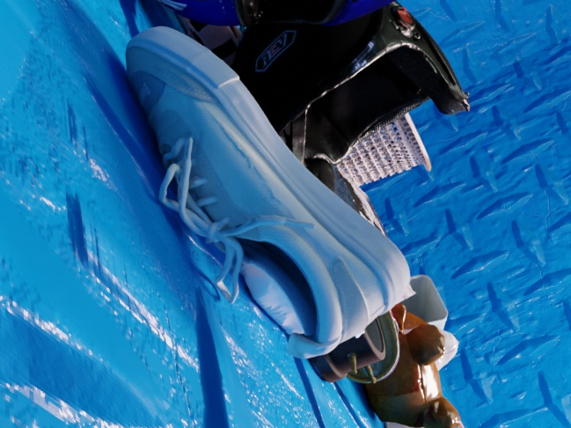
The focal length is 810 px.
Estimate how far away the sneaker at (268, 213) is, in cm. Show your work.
Opposite edges: (124, 52), (373, 320)
True size parallel to the image plane: about 23.0 cm
Apparent size = sqrt((373 - 124)^2 + (320 - 52)^2) = 366 px
Depth = focal length * true size / apparent size = 810 * 23.0 / 366 = 50.9 cm
